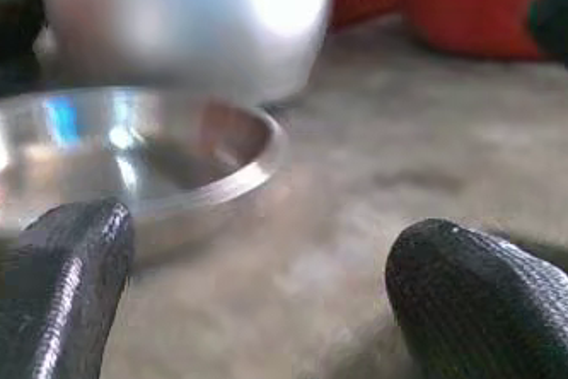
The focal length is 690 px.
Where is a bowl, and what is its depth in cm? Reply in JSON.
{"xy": [215, 7], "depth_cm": 42.4}
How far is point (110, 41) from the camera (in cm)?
44.1
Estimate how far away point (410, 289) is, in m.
0.10
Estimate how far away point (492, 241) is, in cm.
8.9
